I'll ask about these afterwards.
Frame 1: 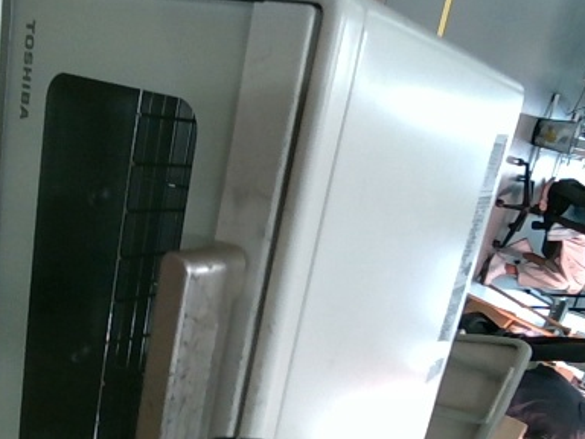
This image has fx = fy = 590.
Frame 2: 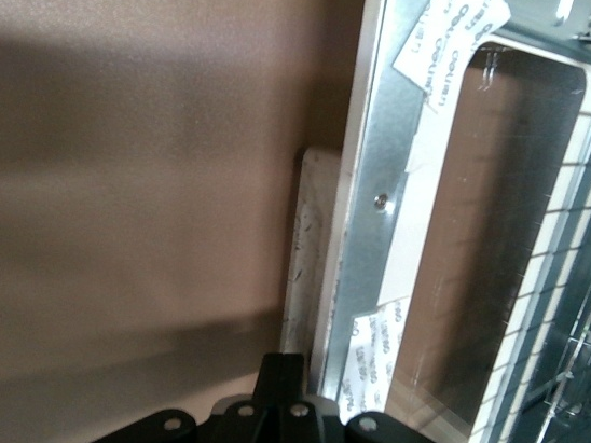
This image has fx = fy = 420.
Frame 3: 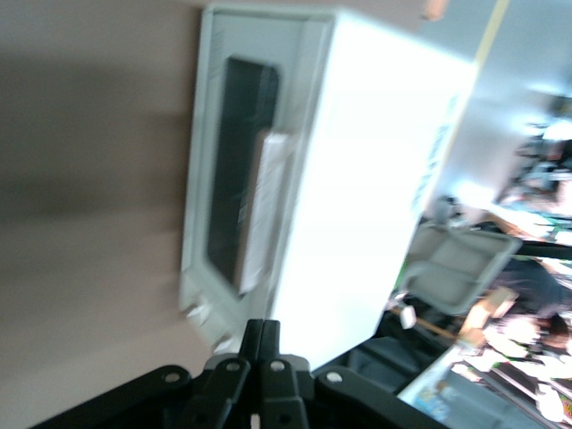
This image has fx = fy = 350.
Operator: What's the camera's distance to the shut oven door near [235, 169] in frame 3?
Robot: Somewhere near 40.0 cm.
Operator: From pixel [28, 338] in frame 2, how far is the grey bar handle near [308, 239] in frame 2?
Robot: Straight line: 9.3 cm.
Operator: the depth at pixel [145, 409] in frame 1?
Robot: I'd say 17.5 cm.
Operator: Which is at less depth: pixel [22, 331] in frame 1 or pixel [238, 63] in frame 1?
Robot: That's pixel [238, 63] in frame 1.
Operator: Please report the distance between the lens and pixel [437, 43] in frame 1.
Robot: It's roughly 21.9 cm from the lens.
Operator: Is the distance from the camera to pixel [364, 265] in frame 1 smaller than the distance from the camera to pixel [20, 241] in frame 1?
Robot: Yes
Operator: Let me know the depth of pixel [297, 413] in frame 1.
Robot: 21.1 cm or so.
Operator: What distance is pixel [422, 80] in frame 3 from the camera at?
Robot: About 29.0 cm.
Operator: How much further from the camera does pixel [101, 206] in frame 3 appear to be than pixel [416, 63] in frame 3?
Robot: It's 9.5 cm deeper.
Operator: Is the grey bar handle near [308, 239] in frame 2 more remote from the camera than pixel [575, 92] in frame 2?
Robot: No
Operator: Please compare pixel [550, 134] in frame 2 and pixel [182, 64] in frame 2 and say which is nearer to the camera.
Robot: That's pixel [182, 64] in frame 2.
